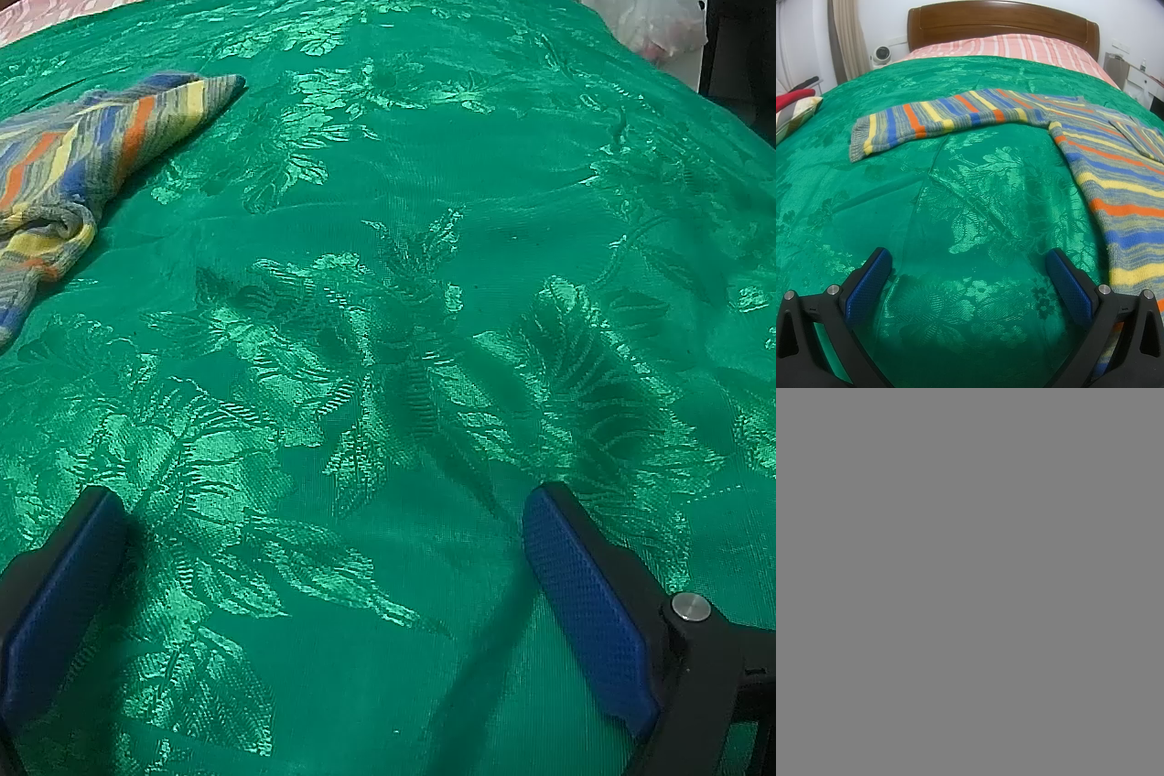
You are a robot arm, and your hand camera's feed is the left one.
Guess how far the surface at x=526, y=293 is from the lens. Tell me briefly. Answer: Estimated at 14.7 centimeters.
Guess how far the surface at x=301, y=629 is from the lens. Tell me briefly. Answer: Estimated at 9.4 centimeters.
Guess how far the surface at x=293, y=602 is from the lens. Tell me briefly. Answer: Estimated at 9.7 centimeters.
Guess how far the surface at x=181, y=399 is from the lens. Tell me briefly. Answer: Estimated at 13.4 centimeters.
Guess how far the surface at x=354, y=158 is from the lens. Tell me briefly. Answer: Estimated at 21.3 centimeters.
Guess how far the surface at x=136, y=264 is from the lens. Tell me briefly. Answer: Estimated at 17.8 centimeters.
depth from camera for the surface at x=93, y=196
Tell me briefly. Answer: 21.1 centimeters or so.
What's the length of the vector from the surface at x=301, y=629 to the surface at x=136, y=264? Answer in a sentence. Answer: They're about 13.9 centimeters apart.
